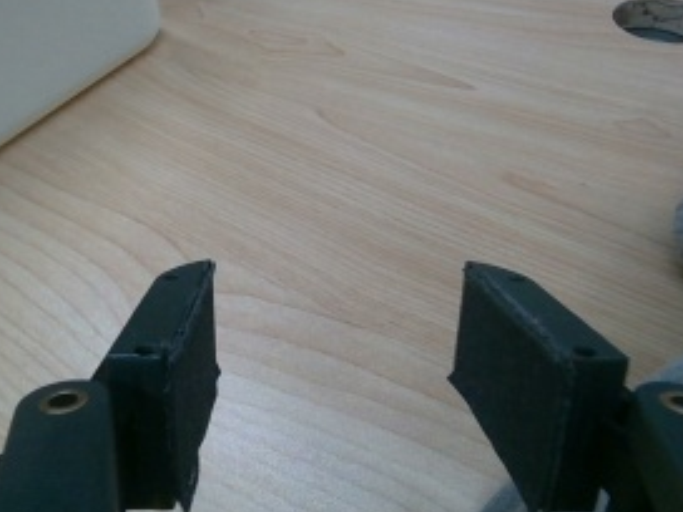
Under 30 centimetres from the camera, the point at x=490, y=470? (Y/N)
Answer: Y.
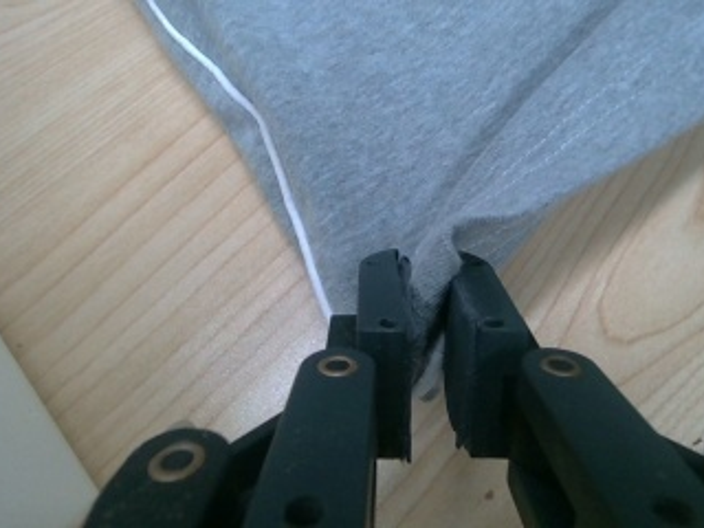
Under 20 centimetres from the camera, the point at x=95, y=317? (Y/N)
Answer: Y.
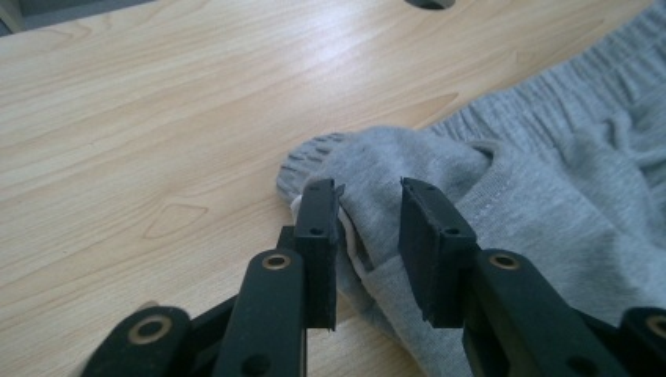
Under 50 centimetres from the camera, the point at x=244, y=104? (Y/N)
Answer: Y.
